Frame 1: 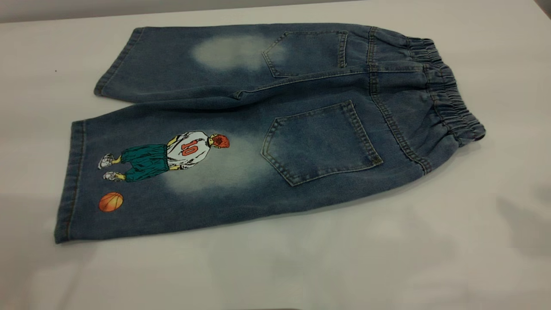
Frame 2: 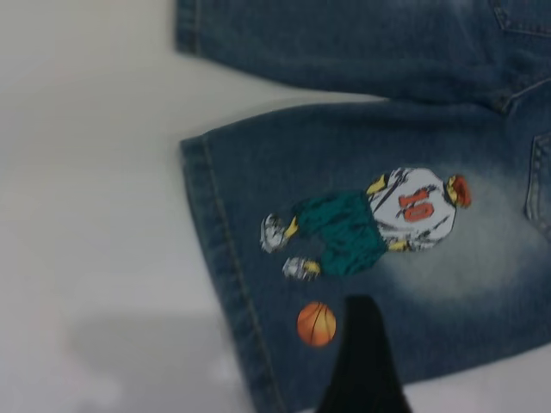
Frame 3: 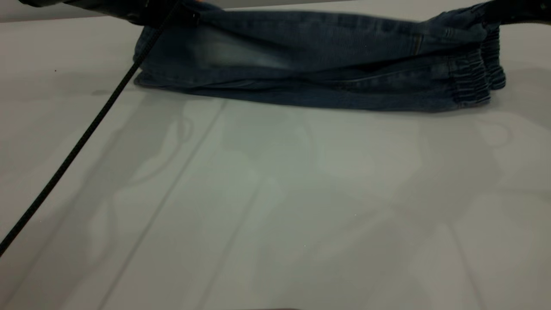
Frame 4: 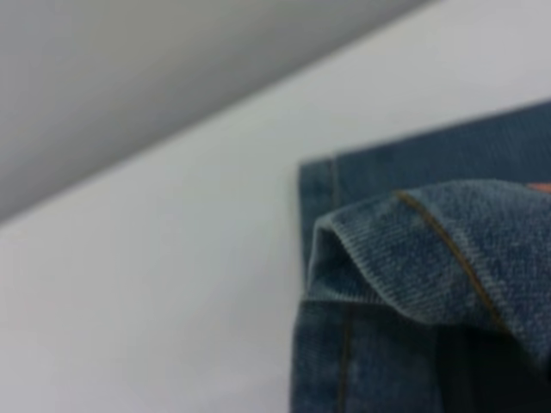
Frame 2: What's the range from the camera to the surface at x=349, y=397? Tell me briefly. Roughly 8.4 cm.
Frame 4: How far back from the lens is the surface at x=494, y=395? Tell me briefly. Roughly 8.5 cm.
